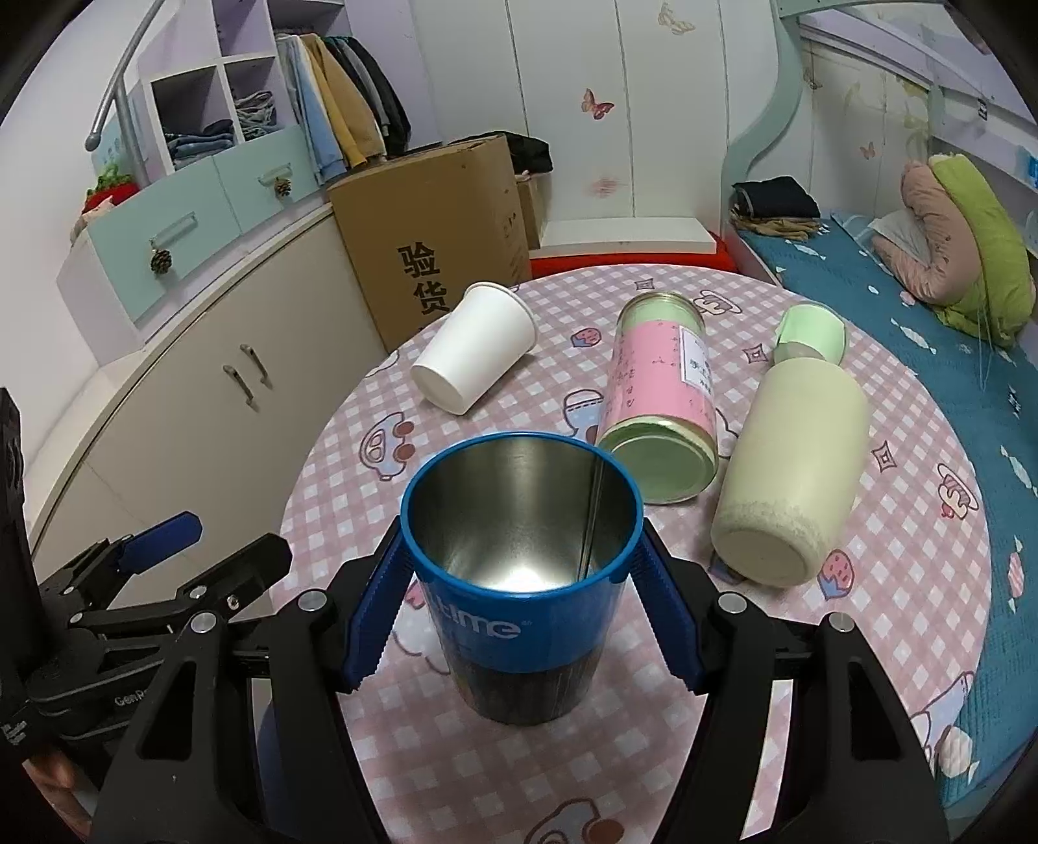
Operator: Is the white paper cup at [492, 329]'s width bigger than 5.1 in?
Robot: no
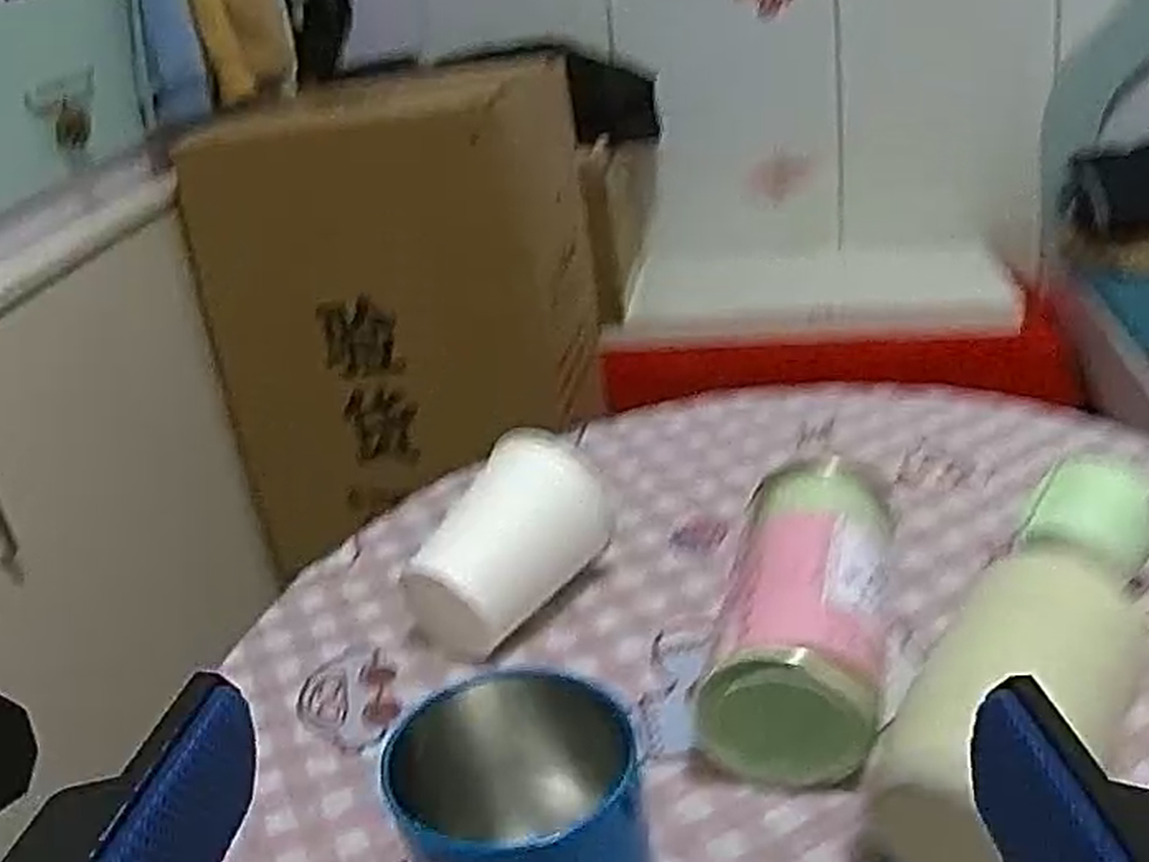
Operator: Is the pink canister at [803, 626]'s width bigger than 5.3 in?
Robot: no
